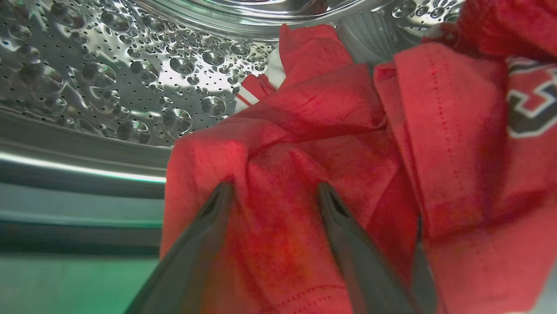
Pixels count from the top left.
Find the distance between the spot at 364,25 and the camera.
21.5 cm.

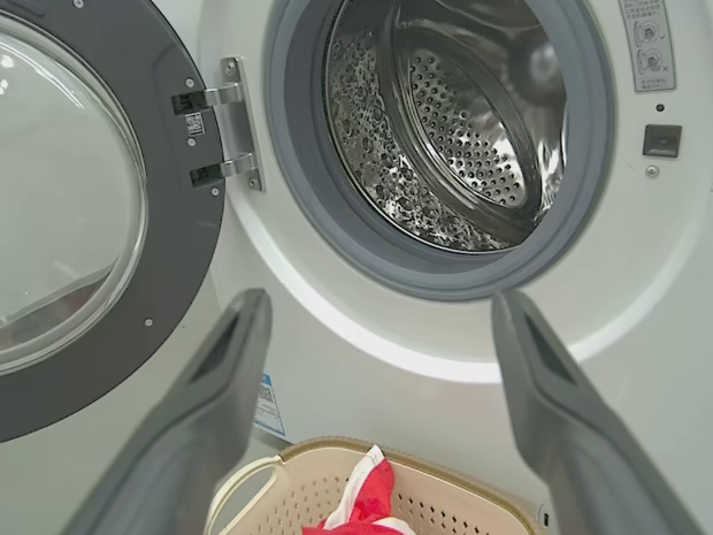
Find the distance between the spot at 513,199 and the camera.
79.0 cm.

